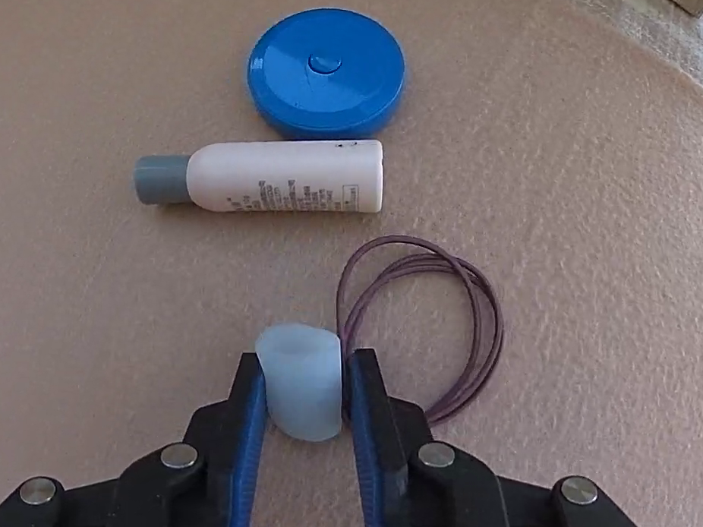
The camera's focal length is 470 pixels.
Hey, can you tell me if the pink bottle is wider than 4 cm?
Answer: no
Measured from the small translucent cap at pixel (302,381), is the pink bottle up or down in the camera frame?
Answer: up
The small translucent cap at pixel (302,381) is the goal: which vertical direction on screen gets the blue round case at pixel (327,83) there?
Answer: down
